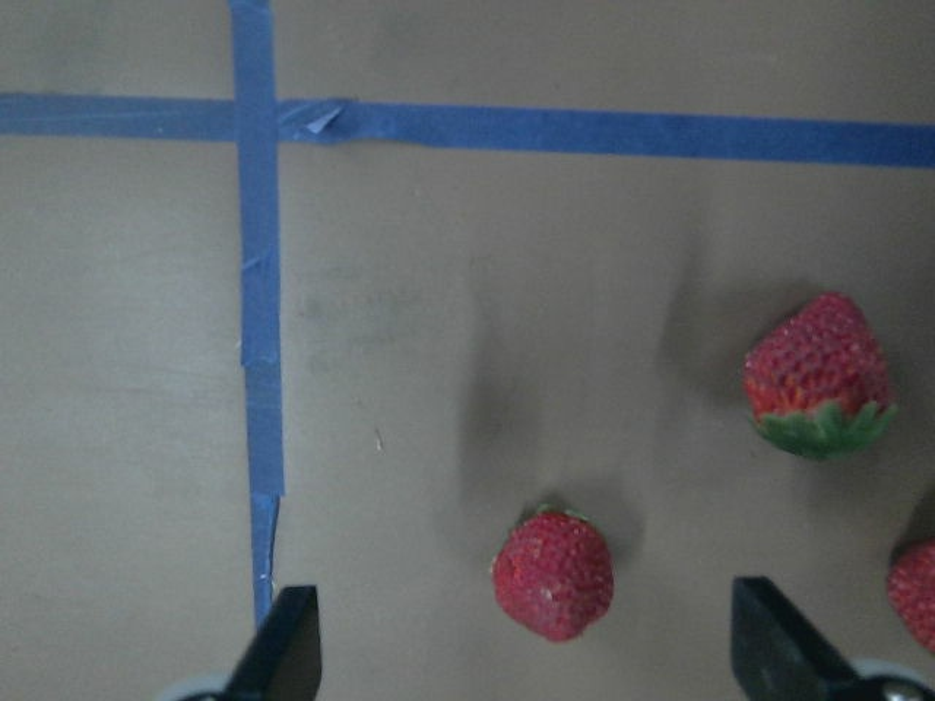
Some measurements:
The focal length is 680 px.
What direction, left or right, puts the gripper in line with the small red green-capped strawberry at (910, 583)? right
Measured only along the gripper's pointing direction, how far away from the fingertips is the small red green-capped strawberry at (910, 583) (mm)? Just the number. 12
